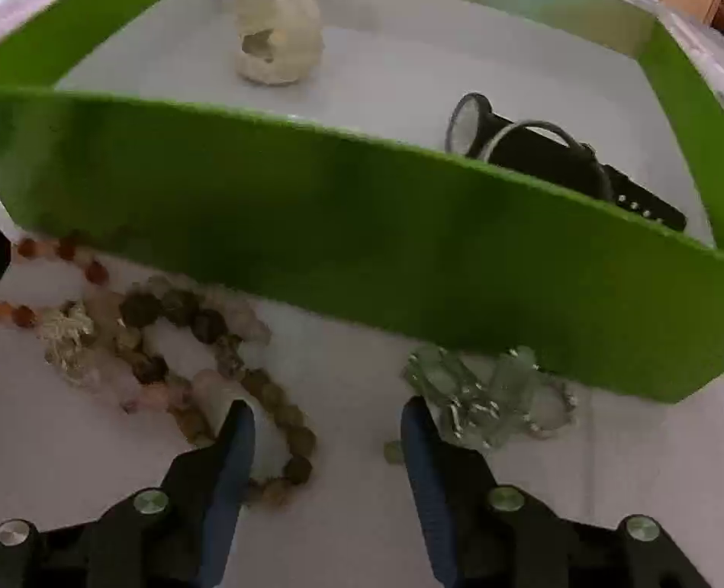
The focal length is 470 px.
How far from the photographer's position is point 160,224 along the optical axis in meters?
0.129

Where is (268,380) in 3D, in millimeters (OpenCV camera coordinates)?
(-26, 25, 131)

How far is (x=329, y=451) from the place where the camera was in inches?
5.01

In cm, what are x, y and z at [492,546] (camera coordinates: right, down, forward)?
(2.2, 4.1, 6.7)

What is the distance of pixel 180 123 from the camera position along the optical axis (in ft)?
0.308

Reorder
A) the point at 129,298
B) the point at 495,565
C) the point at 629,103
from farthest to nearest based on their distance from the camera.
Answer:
the point at 629,103
the point at 129,298
the point at 495,565

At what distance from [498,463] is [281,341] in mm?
76

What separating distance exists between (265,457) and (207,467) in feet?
0.130

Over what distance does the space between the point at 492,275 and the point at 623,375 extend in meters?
0.066

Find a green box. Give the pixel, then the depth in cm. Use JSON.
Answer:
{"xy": [336, 225], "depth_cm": 11.1}

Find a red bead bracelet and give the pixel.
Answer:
(30,286)

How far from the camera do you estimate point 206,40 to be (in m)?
0.238

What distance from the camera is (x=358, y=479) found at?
12.4 centimetres

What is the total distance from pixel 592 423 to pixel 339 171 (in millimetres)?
115

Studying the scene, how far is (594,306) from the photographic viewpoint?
11.2cm

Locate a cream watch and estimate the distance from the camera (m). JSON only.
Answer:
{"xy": [545, 159], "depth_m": 0.166}

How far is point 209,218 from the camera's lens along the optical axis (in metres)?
0.121

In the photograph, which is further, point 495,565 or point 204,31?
point 204,31

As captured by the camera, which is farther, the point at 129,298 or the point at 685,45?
the point at 685,45

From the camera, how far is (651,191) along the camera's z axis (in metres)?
0.197

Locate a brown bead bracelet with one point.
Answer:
(198, 362)
